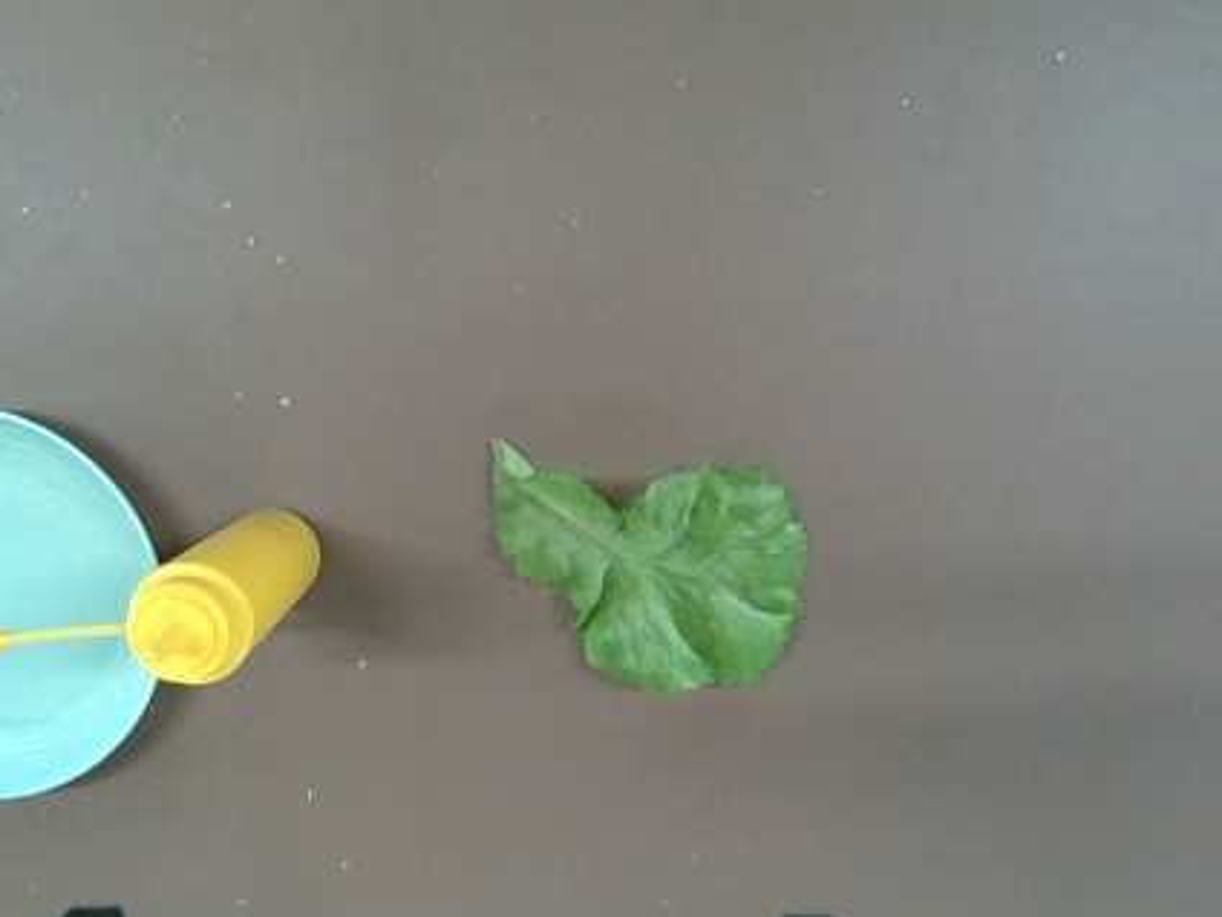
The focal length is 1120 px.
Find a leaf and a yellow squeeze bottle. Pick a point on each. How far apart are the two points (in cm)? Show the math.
Leaf: pixel (681, 581), depth ~ 54.5 cm
Yellow squeeze bottle: pixel (214, 601), depth ~ 40.5 cm
Gap across the image ~ 18.7 cm
Depth gap = 54.5 - 40.5 = 14.0 cm
Total distance = sqrt(gap across the image**2 + depth gap**2) = sqrt(18.7**2 + 14.0**2) = 23.4 cm
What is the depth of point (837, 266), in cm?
52.6
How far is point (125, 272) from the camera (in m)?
0.534
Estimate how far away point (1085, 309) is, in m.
0.526
